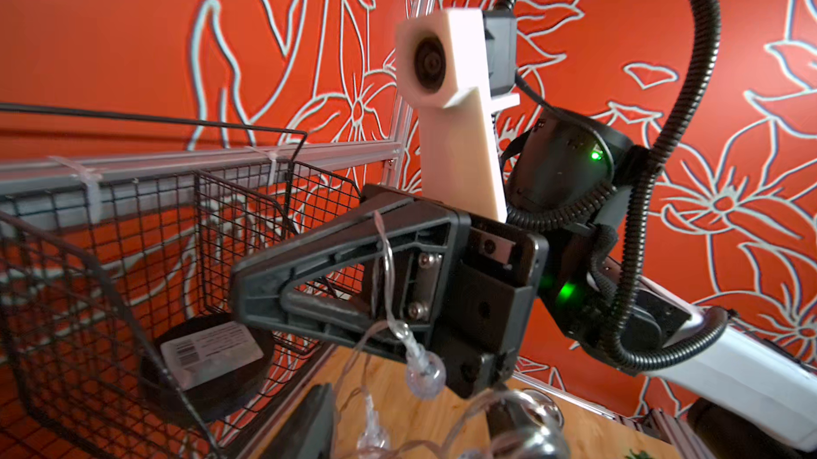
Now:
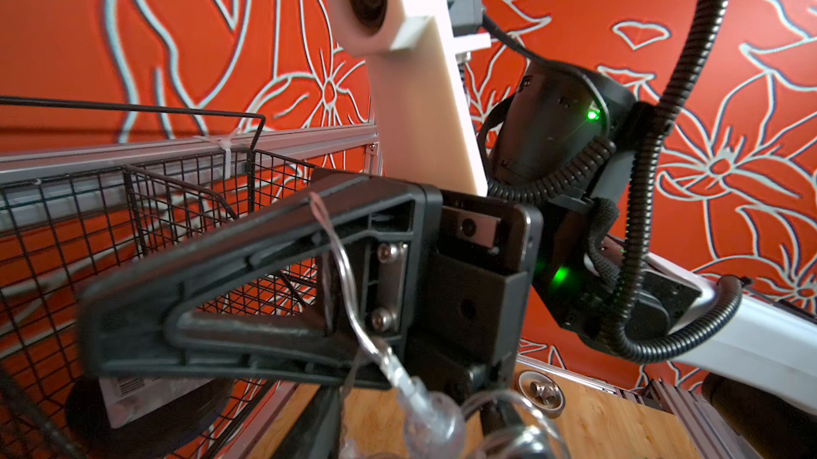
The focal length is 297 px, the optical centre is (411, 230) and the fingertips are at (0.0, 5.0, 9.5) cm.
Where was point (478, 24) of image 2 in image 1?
[510, 86]
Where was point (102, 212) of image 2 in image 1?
[175, 208]
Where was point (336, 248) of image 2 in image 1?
[386, 253]
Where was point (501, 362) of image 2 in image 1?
[506, 354]
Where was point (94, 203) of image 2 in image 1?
[170, 200]
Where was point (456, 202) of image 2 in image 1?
[480, 224]
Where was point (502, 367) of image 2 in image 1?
[507, 358]
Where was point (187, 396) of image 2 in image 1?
[235, 372]
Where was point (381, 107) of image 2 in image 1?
[426, 145]
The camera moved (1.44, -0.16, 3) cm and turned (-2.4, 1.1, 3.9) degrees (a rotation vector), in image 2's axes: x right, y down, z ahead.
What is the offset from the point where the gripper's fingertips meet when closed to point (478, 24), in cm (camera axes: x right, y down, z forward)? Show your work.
Match in image 1: (510, 86)
Lens distortion: small
Without the rotation = (510, 86) rotated by (2.4, -1.1, -3.9) degrees = (495, 65)
Parallax in y = 65 - 24 = 41 px
Pixels from centre = 65 - 230 = -165 px
Depth = (focal length · move down - pixels from centre · move ahead) / parallax = (297 · (-0.16) - (-165) · 3) / 41 = (-47.52 - (-495)) / 41 = 447.48 / 41 = 10.9 cm
Right of the camera ≈ 2.4 cm
Down from the camera ≈ -7.1 cm
Offset = (right, down, depth) - fingertips = (2.4, -7.1, 10.9) - (0.0, 5.0, 9.5) = (2.4, -12.1, 1.4) cm
Between the fingers? no
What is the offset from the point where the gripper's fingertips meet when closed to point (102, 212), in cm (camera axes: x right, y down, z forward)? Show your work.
Match in image 1: (175, 208)
Lens distortion: small
Without the rotation = (175, 208) rotated by (2.4, -1.1, -3.9) degrees = (163, 212)
Parallax in x = 163 - 102 = 61 px
Pixels from centre = 163 - 411 = -248 px
Depth = (focal length · move right - pixels from centre · move ahead) / parallax = (297 · 1.44 - (-248) · 3) / 61 = (427.68 - (-744)) / 61 = 1171.68 / 61 = 19.2 cm
Right of the camera = (x - centre x) · depth / focal length = (102 - 411) · 19.2 / 297 = -20.0 cm
Down from the camera = (y - centre y) · depth / focal length = (212 - 230) · 19.2 / 297 = -1.2 cm
Offset = (right, down, depth) - fingertips = (-20.0, -1.2, 19.2) - (0.0, 5.0, 9.5) = (-20.0, -6.2, 9.7) cm
Between the fingers? no
